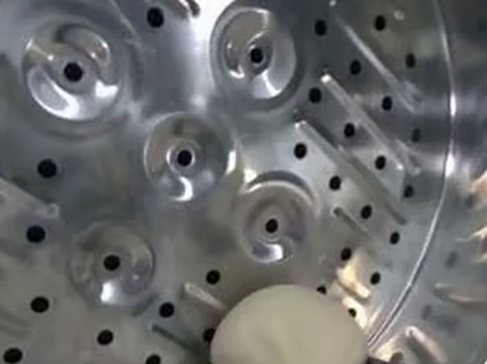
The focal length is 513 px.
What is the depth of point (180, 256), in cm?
22.0
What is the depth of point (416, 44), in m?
0.245
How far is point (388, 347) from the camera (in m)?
0.274
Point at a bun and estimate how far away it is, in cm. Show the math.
Pixel: (287, 354)
Edge pixels: (211, 354), (366, 354)
Apparent size = 366 - 211 = 155 px
Physical size ≈ 7.3 cm
Distance = focal length * physical size / apparent size = 513 * 7.3 / 155 = 24.2 cm
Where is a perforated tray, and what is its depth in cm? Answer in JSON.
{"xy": [83, 196], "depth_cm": 19.7}
